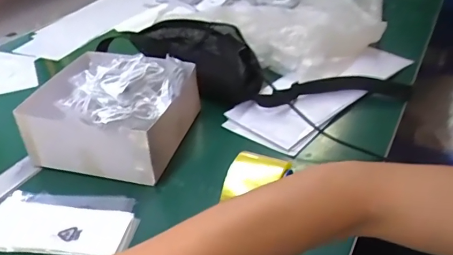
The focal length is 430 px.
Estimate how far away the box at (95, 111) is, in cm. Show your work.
Endpoints: (12, 112), (199, 111)
Real size ~ 28.8 cm
Size in the image = sqrt((199 - 12)**2 + (112 - 111)**2) = 187 px
Depth = focal length * real size / size in the image = 430 * 28.8 / 187 = 66.2 cm
